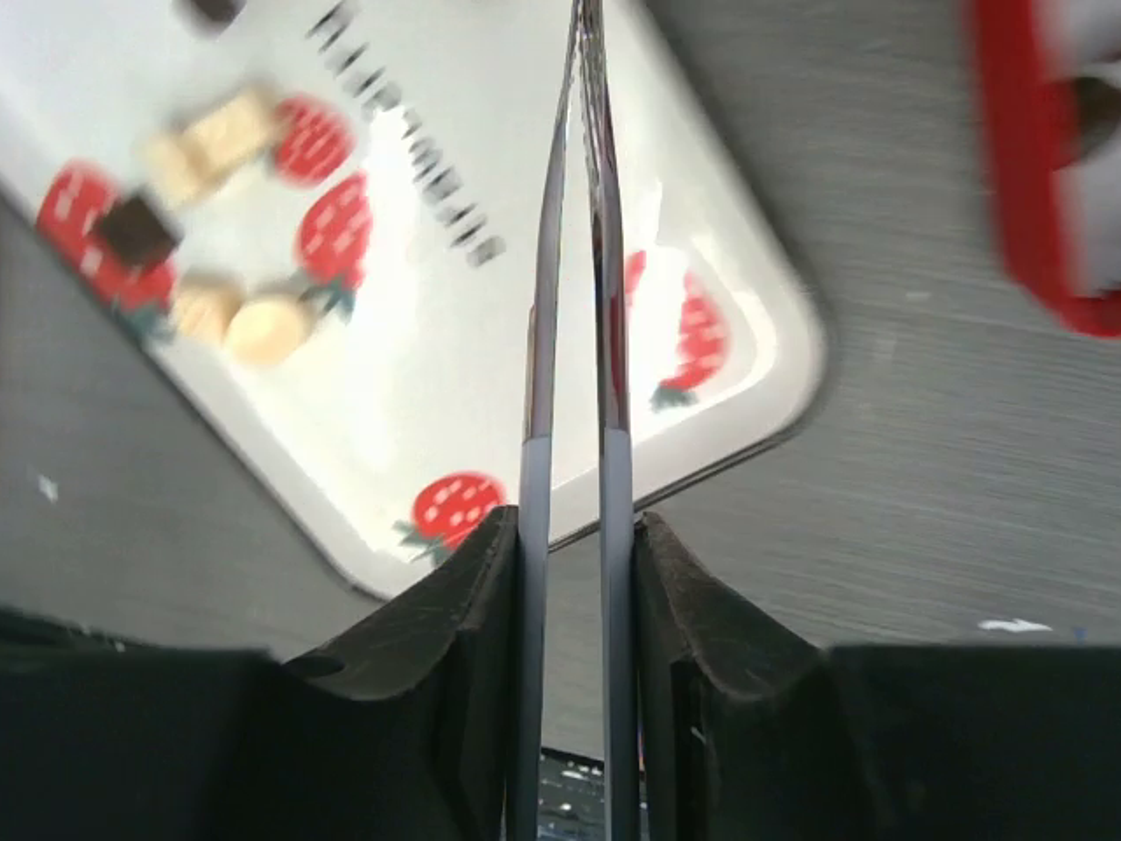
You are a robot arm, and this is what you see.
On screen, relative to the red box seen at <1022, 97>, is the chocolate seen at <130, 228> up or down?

down

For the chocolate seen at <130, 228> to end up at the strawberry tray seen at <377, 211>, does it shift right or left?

right

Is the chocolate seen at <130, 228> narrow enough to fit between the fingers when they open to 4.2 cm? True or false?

true

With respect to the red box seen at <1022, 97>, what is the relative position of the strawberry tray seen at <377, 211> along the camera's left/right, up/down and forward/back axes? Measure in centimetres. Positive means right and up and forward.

(-21.3, -0.9, 8.7)

